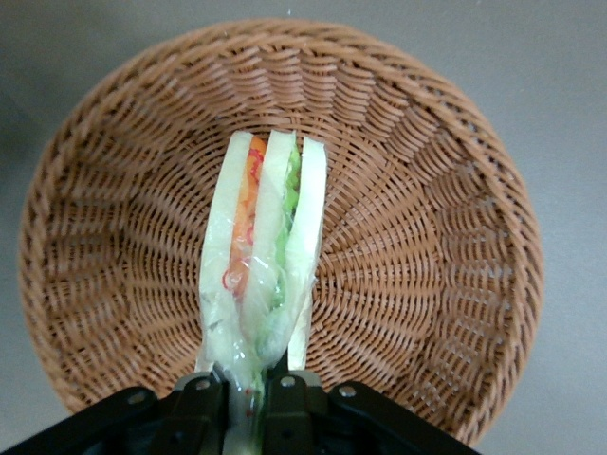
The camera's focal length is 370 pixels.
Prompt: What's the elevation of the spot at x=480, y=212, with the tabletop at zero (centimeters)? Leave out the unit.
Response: 4.4

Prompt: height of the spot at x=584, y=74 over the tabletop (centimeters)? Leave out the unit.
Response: 0.0

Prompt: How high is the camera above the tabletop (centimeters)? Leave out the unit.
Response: 24.9

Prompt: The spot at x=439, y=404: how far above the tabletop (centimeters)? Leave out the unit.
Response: 3.8

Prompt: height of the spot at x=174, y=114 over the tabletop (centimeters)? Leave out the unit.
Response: 2.7

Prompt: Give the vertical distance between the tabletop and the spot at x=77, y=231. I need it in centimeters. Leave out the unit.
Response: 3.8

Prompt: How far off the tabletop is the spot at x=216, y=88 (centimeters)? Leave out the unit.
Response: 3.0

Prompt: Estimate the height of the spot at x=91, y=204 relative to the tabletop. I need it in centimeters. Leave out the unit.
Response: 3.4

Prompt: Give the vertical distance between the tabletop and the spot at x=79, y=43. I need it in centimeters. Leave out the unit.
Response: 0.0

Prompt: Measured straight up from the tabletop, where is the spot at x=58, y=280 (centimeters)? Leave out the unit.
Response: 4.5

